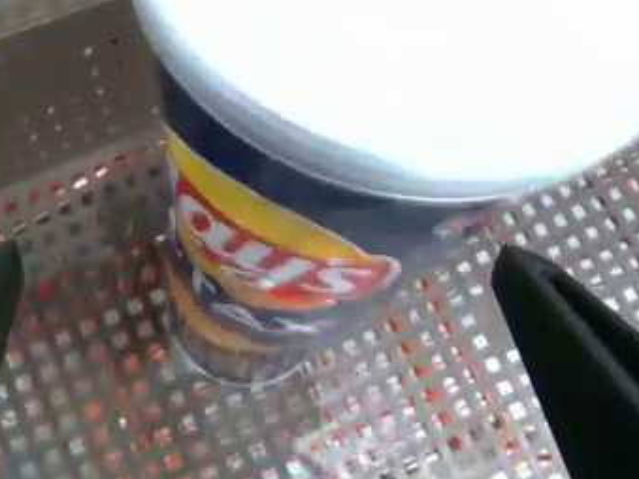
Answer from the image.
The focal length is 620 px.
Which is nearer to the camera, would you say: the spot at pixel (494, 393) or the spot at pixel (253, 189)?
spot at pixel (253, 189)
Estimate the camera's range to the spot at pixel (210, 215). Answer in metres.
0.094
How far does the camera sit from the spot at pixel (40, 464) (metres)?
0.225
Could you figure out which of the spot at pixel (29, 59) and the spot at pixel (321, 104) is farther away?
spot at pixel (29, 59)
